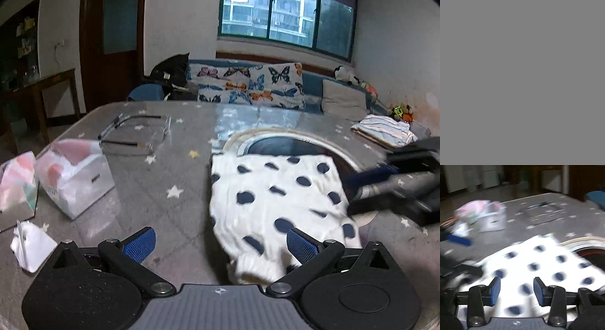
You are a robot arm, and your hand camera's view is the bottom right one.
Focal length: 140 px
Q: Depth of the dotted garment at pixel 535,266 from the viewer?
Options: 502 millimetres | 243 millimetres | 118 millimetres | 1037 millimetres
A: 243 millimetres
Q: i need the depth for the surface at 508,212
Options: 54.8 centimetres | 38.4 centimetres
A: 54.8 centimetres
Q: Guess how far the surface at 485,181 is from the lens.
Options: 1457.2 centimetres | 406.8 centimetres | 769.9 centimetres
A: 406.8 centimetres
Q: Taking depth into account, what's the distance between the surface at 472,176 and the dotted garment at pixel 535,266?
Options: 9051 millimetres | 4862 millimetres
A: 4862 millimetres
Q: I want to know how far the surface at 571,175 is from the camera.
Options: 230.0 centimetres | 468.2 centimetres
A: 230.0 centimetres
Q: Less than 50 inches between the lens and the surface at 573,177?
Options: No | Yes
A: No
